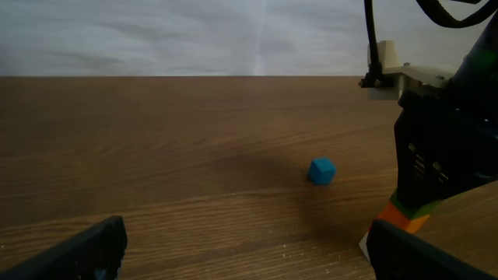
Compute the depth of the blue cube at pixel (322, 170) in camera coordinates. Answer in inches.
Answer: about 14 in
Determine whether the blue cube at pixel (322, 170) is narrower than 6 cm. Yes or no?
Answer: yes
